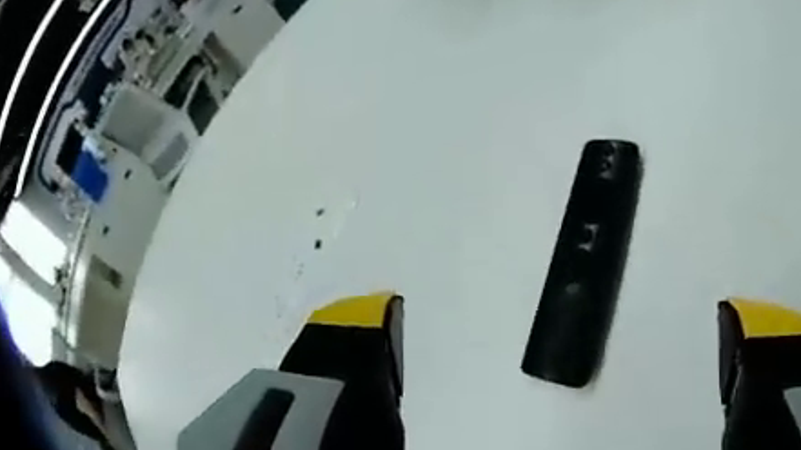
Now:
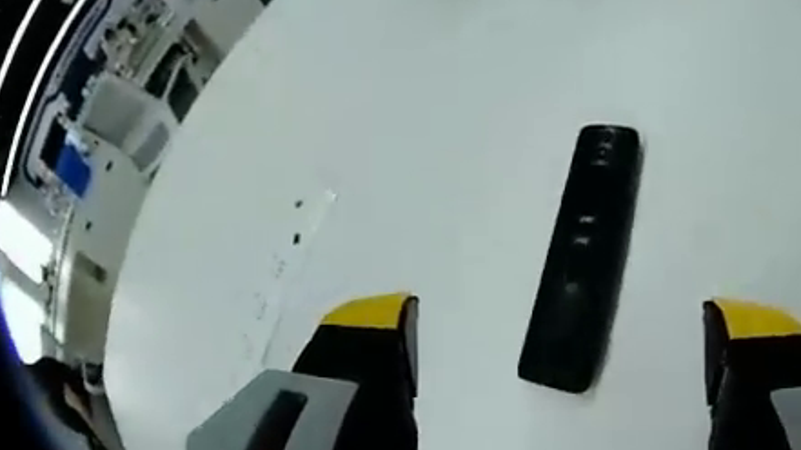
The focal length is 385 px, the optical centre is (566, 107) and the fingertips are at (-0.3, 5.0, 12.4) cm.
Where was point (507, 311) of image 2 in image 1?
[509, 311]
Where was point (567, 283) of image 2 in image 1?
[568, 285]
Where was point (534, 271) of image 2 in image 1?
[539, 274]
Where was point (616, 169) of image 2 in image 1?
[617, 180]
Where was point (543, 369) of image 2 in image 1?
[546, 365]
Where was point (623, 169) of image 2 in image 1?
[624, 180]
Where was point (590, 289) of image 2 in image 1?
[592, 290]
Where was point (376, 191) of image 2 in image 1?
[393, 200]
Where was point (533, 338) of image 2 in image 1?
[536, 336]
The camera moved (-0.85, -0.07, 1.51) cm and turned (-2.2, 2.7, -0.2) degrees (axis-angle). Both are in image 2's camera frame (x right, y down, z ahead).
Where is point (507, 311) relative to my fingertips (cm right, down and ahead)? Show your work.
In image 1: (509, 311)
Lens distortion: large, but it mostly cancels out here
Without the rotation = (509, 311) rotated by (2.2, -2.7, 0.2) degrees = (491, 294)
Shift in y = 294 - 311 = -17 px
Pixels from centre = 294 - 107 = 187 px
Depth = (focal length * move down - pixels from centre * move ahead) / shift = (385 * (-0.07) - 187 * 1.51) / (-17) = (-26.95 - 282.37) / (-17) = -309.32 / (-17) = 18.2 cm
Right of the camera: about -3.1 cm
Down from the camera: about 10.8 cm
Offset = (right, down, depth) - fingertips = (-3.1, 10.8, 18.2) - (-0.3, 5.0, 12.4) = (-2.8, 5.8, 5.8) cm
Between the fingers? no
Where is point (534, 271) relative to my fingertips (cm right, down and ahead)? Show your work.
In image 1: (539, 274)
Lens distortion: too large to triangulate
Estimated depth: about 20.0 cm
Right of the camera: about -1.8 cm
Down from the camera: about 9.1 cm
Offset = (right, down, depth) - fingertips = (-1.8, 9.1, 20.0) - (-0.3, 5.0, 12.4) = (-1.5, 4.1, 7.6) cm
Between the fingers? no
